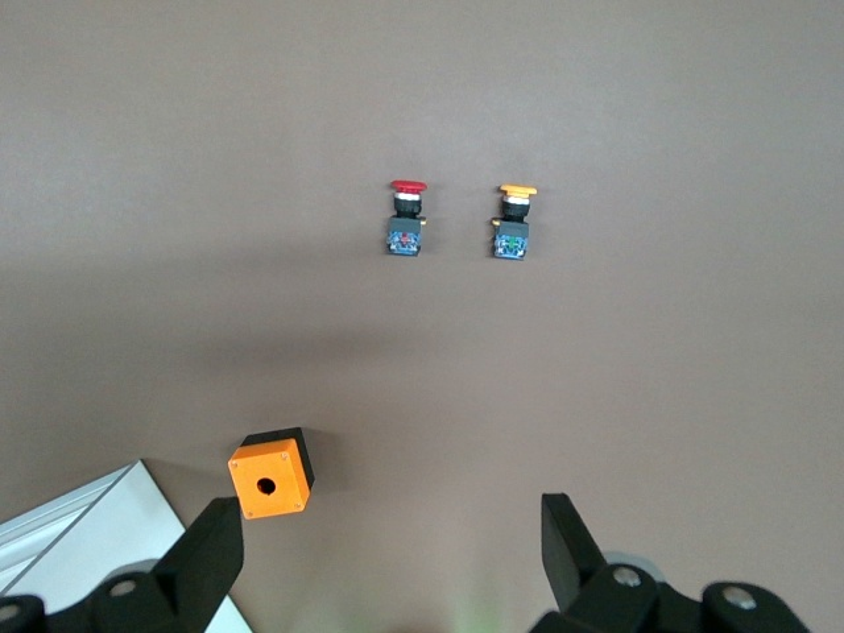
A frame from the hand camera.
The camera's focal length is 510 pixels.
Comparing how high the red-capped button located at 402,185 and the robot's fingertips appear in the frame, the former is higher.
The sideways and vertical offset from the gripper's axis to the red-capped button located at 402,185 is 1 centimeter to the left and 15 centimeters up.
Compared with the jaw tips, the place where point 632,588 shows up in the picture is lower.
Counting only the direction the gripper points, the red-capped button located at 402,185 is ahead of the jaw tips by 39 centimeters.
